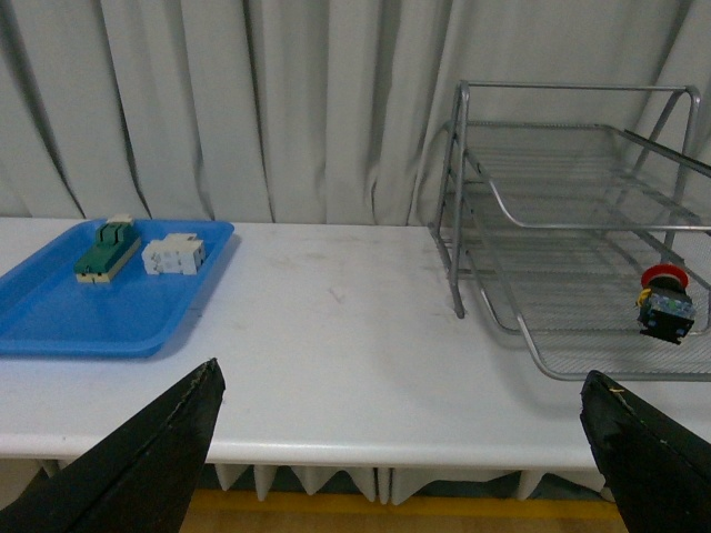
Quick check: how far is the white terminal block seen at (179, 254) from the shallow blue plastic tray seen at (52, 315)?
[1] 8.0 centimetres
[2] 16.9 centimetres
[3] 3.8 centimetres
[2] 16.9 centimetres
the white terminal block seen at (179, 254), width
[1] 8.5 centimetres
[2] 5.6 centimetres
[1] 8.5 centimetres
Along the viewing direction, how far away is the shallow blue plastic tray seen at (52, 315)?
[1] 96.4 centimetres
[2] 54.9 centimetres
[2] 54.9 centimetres
